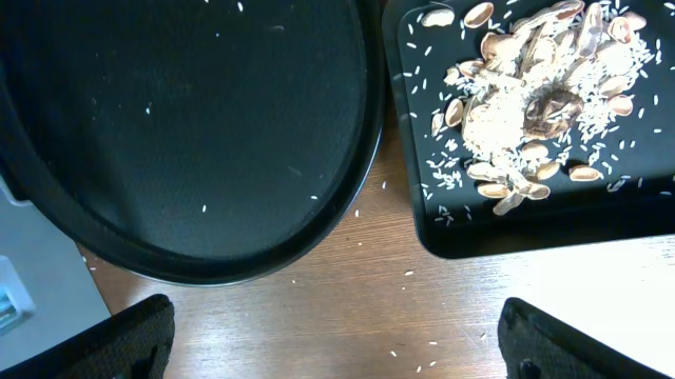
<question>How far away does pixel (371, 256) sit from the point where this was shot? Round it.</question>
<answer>30 cm.</answer>
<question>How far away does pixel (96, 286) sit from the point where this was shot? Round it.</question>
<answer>37 cm.</answer>
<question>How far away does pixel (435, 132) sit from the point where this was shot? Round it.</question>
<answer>26 cm.</answer>
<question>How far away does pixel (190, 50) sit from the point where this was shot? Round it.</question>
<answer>27 cm.</answer>
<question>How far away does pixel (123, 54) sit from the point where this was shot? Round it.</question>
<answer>28 cm.</answer>
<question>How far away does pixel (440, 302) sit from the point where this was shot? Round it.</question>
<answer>31 cm.</answer>
